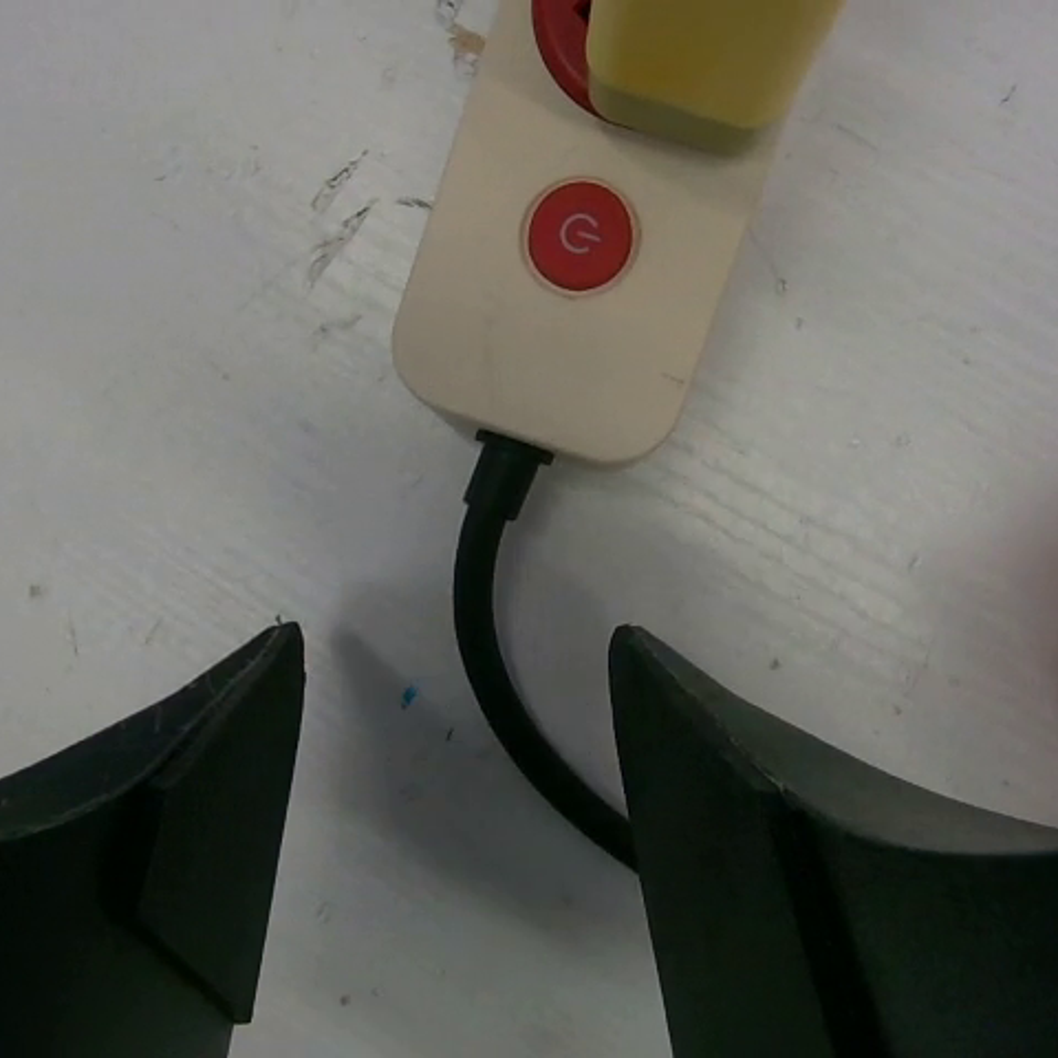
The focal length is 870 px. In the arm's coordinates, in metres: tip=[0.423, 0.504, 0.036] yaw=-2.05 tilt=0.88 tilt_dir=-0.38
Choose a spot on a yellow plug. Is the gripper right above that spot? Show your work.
Yellow plug: pixel (693, 71)
Spot straight below the gripper: (458, 644)
Gap right in the picture ≈ 0.032 m
Gap up in the picture ≈ 0.070 m
Picture right, in the arm's axes = (cos(yaw), sin(yaw)) = (cos(-2.05), sin(-2.05)) = (-0.461, -0.887)
Picture up, in the arm's axes = (-sin(yaw), cos(yaw)) = (0.887, -0.461)
Move = gap right × picture right + gap up × picture up = 0.032 × (-0.461, -0.887) + 0.070 × (0.887, -0.461) = (0.047, -0.061) m
Goal = tip + move = (0.423, 0.504) + (0.047, -0.061) = (0.470, 0.443) m
Length of the move = √(0.047² + (-0.061)²) = 0.077 m
Lined up (within 0.02 m)? 0.077 ≥ 0.02, so no
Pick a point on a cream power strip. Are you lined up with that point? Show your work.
Cream power strip: pixel (580, 243)
Spot straight below the gripper: (458, 644)
Gap right in the picture ≈ 0.021 m
Gap up in the picture ≈ 0.060 m
Picture right, in the arm's axes = (cos(yaw), sin(yaw)) = (cos(-2.05), sin(-2.05)) = (-0.461, -0.887)
Picture up, in the arm's axes = (-sin(yaw), cos(yaw)) = (0.887, -0.461)
Move = gap right × picture right + gap up × picture up = 0.021 × (-0.461, -0.887) + 0.060 × (0.887, -0.461) = (0.044, -0.046) m
Goal = tip + move = (0.423, 0.504) + (0.044, -0.046) = (0.467, 0.458) m
Length of the move = √(0.044² + (-0.046)²) = 0.064 m
Lined up (within 0.02 m)? 0.064 ≥ 0.02, so no
